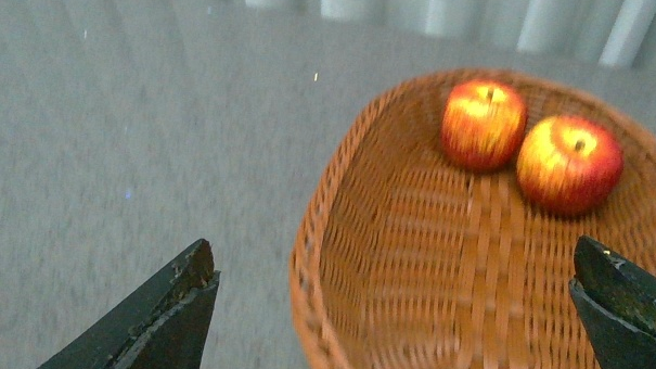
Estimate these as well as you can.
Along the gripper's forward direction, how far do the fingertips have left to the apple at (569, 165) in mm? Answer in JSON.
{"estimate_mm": 172}

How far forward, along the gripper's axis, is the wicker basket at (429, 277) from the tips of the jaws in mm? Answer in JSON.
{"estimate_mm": 133}

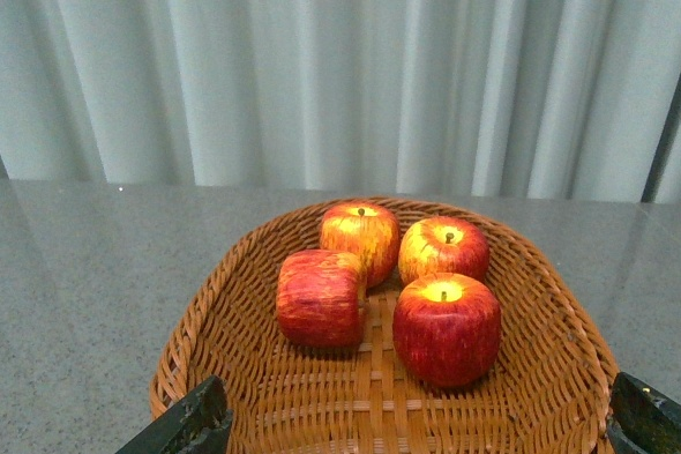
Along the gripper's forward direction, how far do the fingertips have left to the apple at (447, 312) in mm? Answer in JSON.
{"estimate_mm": 143}

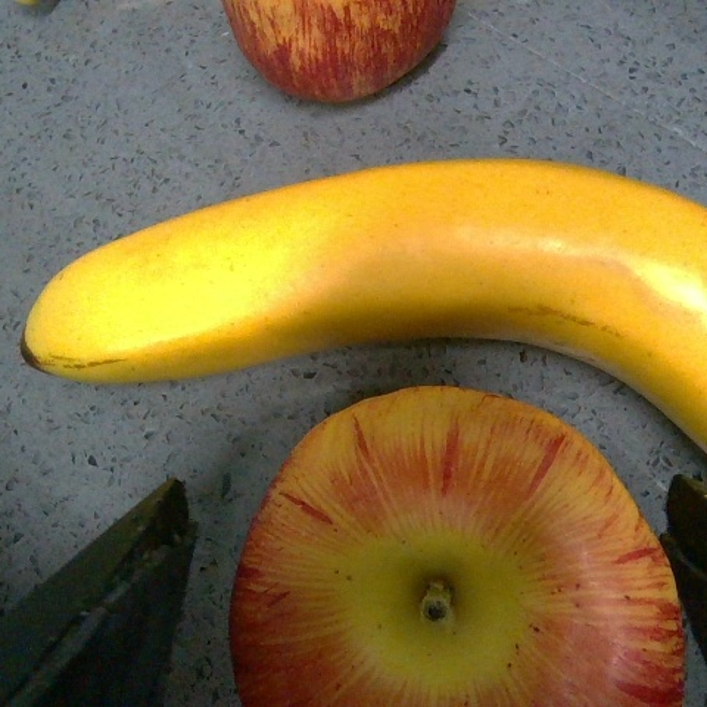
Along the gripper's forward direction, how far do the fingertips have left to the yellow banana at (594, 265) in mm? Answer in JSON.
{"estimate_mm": 31}

